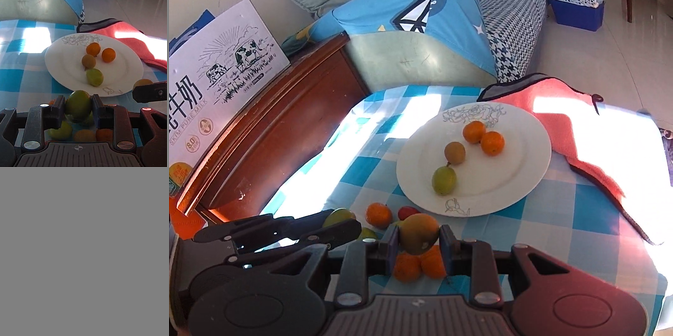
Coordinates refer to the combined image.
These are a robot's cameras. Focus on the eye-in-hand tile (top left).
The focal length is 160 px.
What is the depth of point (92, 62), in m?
0.310
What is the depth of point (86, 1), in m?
1.575
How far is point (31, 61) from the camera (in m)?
0.322
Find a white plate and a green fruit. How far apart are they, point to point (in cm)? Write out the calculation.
White plate: at (126, 75), depth ≈ 30.8 cm
Green fruit: at (79, 106), depth ≈ 13.6 cm
Offset across the image ≈ 9.4 cm
Depth offset = 30.8 - 13.6 = 17.2 cm
Distance = sqrt(offset across the image^2 + depth offset^2) = sqrt(9.4^2 + 17.2^2) = 19.6 cm
